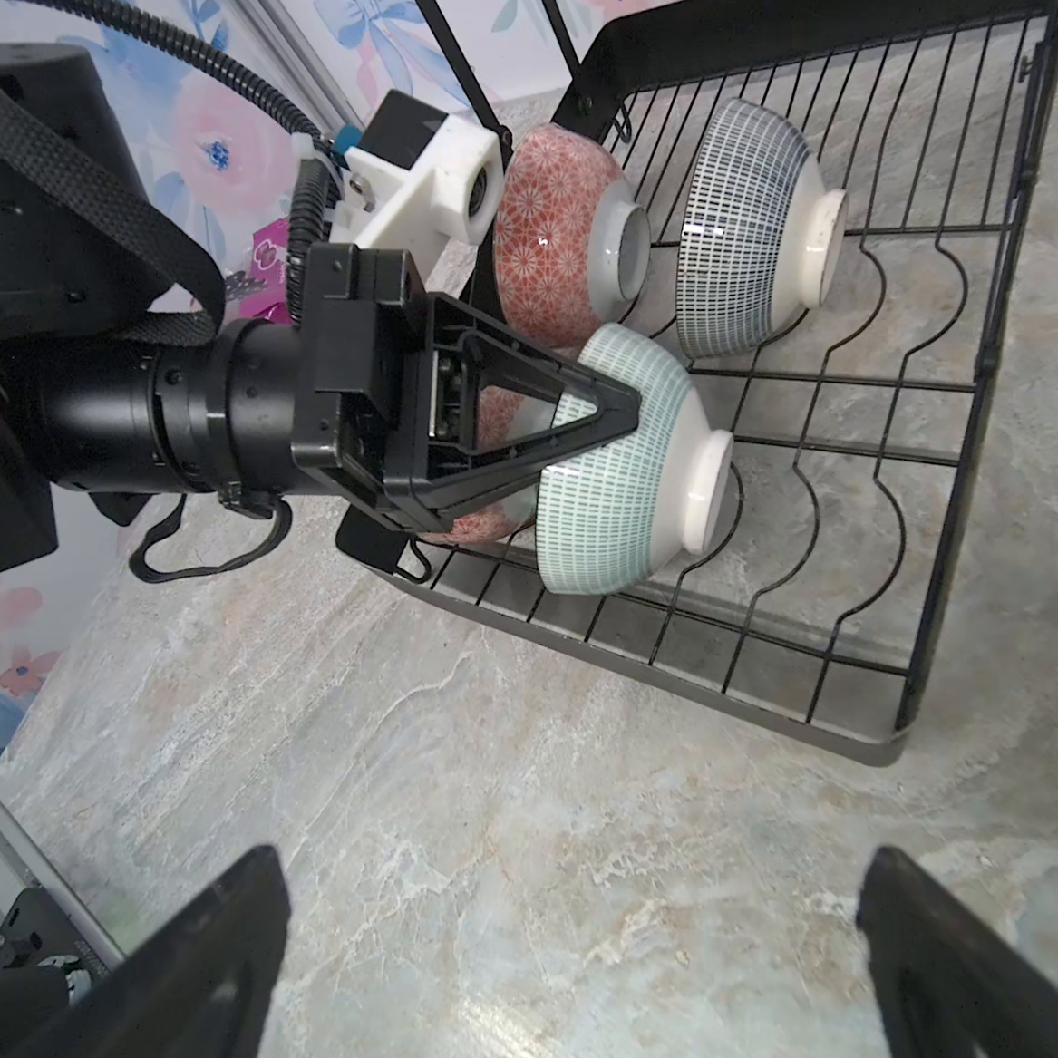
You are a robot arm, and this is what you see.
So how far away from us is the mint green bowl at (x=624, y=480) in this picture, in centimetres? ~22.8 centimetres
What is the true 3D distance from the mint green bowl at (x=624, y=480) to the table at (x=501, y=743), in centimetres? ~17.2 centimetres
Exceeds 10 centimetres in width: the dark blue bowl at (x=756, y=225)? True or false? false
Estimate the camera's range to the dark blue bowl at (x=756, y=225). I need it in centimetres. ~27.3 centimetres
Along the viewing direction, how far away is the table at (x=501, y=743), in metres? ~0.331 metres
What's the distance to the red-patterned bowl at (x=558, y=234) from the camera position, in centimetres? ~32.1 centimetres
